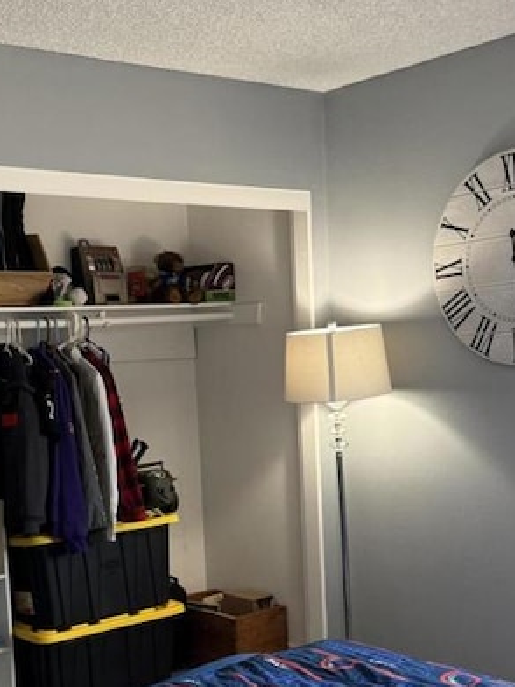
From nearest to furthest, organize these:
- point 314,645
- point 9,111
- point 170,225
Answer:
point 314,645 → point 9,111 → point 170,225

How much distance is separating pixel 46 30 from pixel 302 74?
1.07 m

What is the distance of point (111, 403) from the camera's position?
166 inches

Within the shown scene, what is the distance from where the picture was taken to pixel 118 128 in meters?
3.74

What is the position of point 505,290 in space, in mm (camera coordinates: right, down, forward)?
(837, -173, 3697)

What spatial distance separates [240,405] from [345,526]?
814 millimetres

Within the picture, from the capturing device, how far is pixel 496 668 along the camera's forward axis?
373 centimetres

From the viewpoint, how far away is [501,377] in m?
3.74

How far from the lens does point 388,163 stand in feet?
13.6

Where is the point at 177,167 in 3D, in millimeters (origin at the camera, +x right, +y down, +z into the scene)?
(-287, -619, 3899)

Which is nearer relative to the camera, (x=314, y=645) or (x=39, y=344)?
(x=314, y=645)

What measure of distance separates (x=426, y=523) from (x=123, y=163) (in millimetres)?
1708

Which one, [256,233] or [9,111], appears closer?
[9,111]

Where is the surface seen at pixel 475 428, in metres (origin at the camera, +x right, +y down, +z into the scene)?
(0.78, 0.31, 3.82)

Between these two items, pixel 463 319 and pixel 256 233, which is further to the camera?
pixel 256 233

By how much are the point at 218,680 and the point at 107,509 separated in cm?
156

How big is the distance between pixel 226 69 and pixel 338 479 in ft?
5.25

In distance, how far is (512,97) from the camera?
3712mm

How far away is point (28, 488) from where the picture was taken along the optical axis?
387cm

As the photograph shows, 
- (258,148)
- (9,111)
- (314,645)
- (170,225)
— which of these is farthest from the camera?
(170,225)

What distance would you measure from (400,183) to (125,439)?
4.77 ft

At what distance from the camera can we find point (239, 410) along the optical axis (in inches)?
188

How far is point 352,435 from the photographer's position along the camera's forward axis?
4258mm
